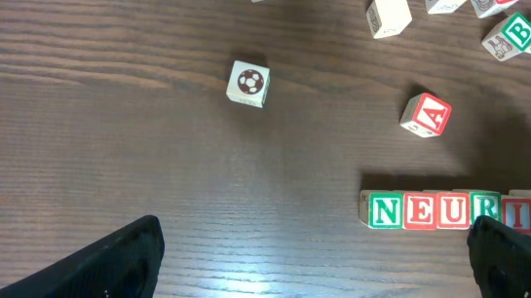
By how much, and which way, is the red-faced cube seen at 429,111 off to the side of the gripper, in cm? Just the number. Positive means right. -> 10.2
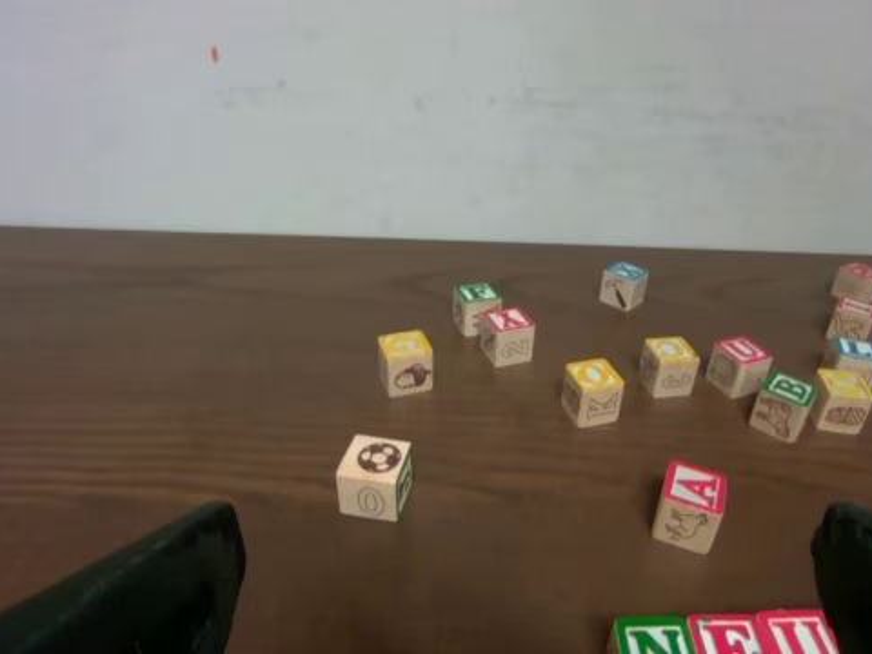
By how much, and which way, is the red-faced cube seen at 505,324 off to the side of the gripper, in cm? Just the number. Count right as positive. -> -1.3
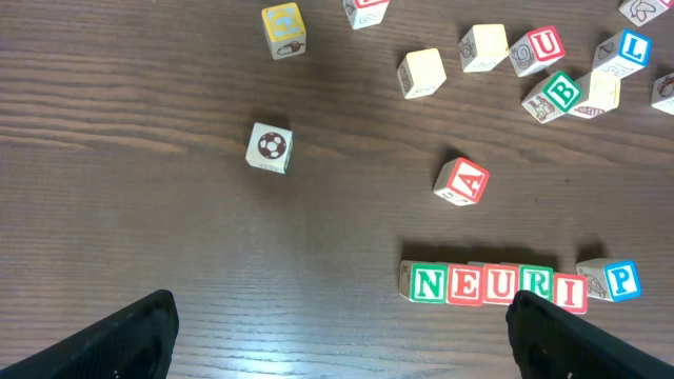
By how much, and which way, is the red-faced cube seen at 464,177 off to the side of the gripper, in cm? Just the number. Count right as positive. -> 10.2
